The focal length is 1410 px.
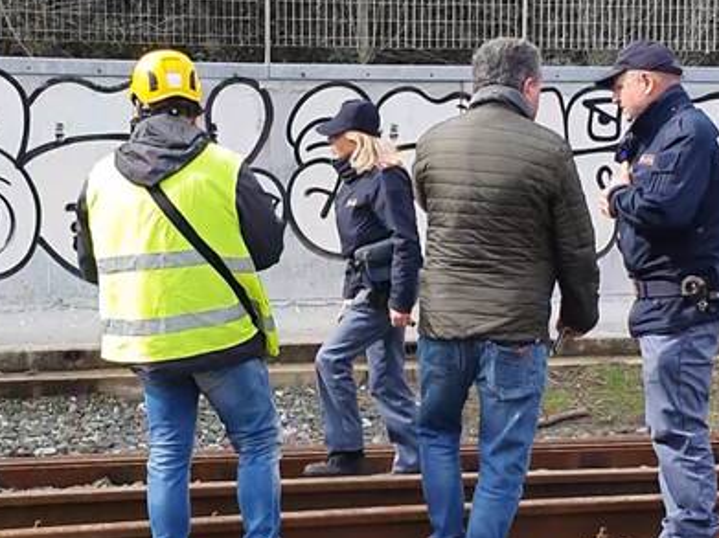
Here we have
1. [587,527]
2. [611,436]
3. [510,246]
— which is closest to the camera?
[510,246]

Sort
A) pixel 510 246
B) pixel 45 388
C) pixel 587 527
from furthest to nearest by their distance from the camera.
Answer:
1. pixel 45 388
2. pixel 587 527
3. pixel 510 246

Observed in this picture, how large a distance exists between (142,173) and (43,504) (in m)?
1.97

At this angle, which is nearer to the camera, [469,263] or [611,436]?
[469,263]

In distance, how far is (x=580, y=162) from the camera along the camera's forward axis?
46.5 feet

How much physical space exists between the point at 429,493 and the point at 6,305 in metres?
8.22

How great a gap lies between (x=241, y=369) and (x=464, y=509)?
1.20 metres

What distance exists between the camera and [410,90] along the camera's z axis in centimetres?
1366

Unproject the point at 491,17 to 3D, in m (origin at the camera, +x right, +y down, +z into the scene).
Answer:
(1.40, -2.67, 14.95)

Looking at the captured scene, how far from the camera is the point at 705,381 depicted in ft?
18.3

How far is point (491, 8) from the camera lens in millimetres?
14941

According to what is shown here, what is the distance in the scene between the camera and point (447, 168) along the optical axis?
529 centimetres

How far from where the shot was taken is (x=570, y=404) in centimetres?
1042

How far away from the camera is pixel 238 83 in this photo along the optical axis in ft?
43.6

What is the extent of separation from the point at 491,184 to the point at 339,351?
235 cm

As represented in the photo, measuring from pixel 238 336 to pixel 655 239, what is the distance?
1.68 metres

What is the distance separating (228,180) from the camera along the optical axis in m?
5.10

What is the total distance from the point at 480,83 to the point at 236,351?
137cm

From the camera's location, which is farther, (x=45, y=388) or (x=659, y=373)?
(x=45, y=388)

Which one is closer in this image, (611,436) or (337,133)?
(337,133)

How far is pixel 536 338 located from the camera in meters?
5.22

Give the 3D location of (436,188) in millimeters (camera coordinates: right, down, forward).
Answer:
(294, -308, 5362)

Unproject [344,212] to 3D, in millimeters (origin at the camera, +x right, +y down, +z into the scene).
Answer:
(-76, -293, 7229)
